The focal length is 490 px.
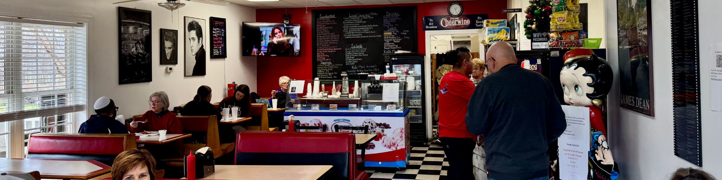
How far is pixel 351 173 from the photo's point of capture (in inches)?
132

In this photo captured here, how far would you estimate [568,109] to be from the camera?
119 inches

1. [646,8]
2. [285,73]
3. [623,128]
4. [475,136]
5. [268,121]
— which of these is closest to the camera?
[646,8]

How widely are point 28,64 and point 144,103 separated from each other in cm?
171

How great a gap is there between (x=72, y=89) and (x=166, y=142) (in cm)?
189

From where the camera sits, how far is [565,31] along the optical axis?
3.54 meters

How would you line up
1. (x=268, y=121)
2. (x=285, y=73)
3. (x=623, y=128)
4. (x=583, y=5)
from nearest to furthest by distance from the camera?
(x=623, y=128) < (x=583, y=5) < (x=268, y=121) < (x=285, y=73)

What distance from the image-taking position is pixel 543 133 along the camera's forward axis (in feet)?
8.59

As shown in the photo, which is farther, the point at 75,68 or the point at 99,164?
the point at 75,68

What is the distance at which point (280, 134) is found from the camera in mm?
3486

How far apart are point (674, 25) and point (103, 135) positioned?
3814mm

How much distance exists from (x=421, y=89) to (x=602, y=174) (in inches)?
211

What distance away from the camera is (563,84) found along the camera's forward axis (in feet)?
10.3

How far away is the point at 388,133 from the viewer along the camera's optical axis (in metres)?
5.84

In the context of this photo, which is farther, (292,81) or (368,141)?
(292,81)

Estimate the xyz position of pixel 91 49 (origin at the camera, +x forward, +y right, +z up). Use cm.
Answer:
(581, -318, 47)

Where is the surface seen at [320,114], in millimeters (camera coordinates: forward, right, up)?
(5973, -484, -293)

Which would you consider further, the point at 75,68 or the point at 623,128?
the point at 75,68

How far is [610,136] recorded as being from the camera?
131 inches

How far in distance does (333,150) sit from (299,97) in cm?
296

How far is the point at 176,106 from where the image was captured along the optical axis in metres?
7.36

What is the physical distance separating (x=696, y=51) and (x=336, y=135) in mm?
2162

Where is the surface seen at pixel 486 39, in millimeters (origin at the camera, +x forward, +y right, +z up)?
(6879, 1752, 699)
